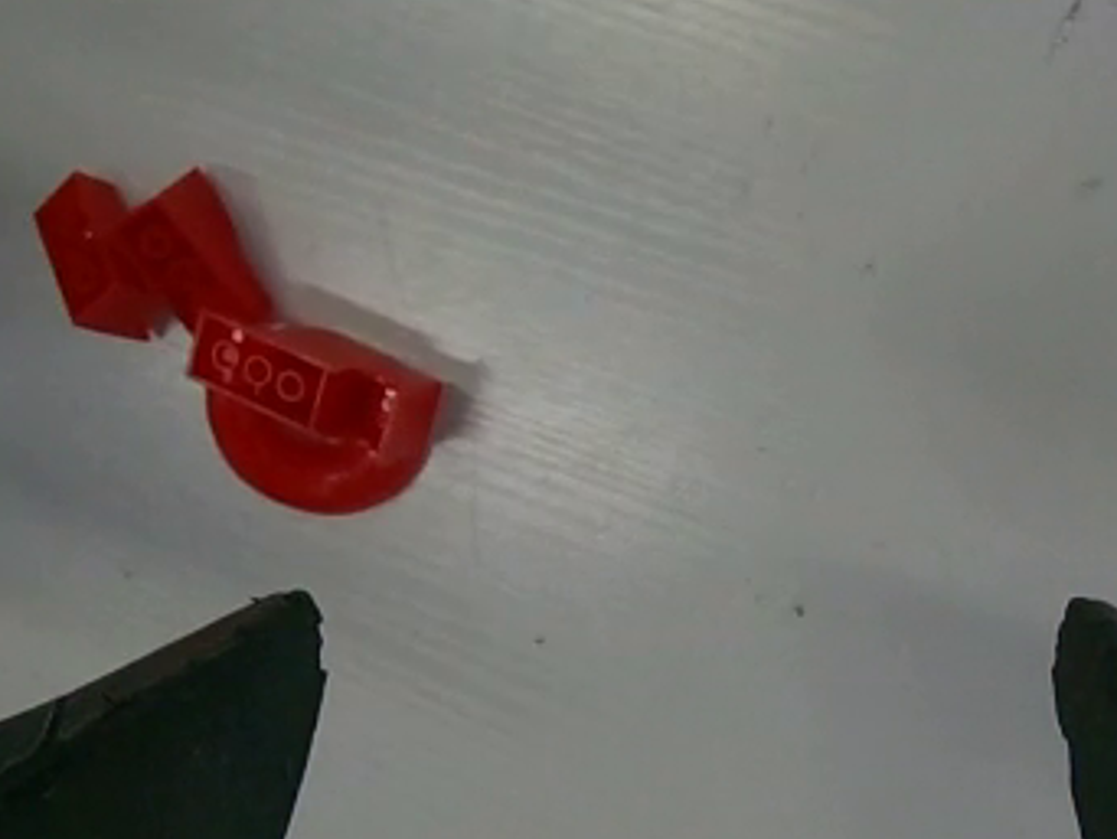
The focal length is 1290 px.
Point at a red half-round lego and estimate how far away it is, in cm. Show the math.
Position in the image: (321, 422)
Endpoints: (208, 396), (428, 445)
Apparent span = √((428 − 208)² + (445 − 396)²) = 225 px
Actual span ≈ 4.9 cm
Depth = focal length × actual span ÷ apparent span = 1290 × 4.9 ÷ 225 = 28.1 cm
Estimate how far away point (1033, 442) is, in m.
0.243
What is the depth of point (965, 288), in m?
0.241
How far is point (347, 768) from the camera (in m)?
0.300
